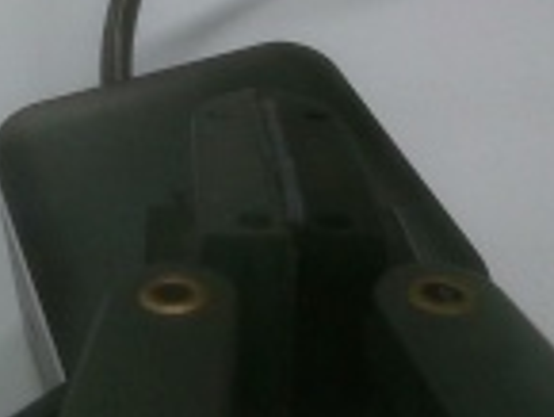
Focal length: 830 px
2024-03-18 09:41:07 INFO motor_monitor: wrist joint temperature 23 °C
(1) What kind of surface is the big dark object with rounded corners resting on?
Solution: It is resting on a pale grey surface.
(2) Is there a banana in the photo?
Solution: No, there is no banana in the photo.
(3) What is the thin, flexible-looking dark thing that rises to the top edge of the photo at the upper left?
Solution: It looks like a cable or cord.
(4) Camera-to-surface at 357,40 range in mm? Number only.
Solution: 230
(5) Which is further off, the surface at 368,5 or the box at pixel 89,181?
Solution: surface at 368,5
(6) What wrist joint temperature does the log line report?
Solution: The log line reports a wrist joint temperature of 23 °C.
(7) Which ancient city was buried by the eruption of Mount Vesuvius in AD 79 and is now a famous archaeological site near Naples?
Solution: Pompeii was buried by that eruption.
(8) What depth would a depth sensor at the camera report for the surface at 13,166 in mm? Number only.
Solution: 120
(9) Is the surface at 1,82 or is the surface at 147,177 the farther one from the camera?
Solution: surface at 1,82
